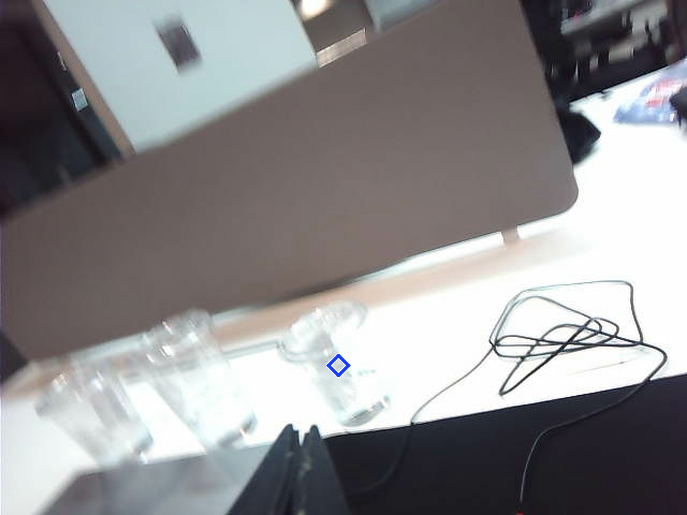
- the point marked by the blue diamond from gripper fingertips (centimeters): 35.7
